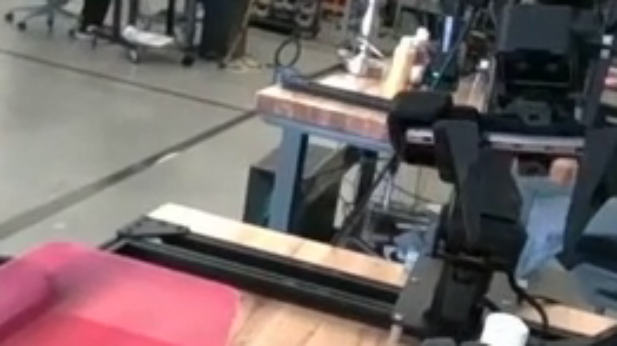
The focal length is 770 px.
deeper object, pixel (561, 144) vs pixel (408, 342) ... pixel (408, 342)
estimated depth of pixel (314, 144) ... 2.24 meters
pixel (55, 285) depth ... 0.72 meters
estimated depth of pixel (133, 1) ... 5.44 meters
pixel (36, 173) to pixel (408, 342) straight line ... 3.01 meters
estimated 3D distance, pixel (133, 1) to pixel (314, 144) ... 3.57 meters
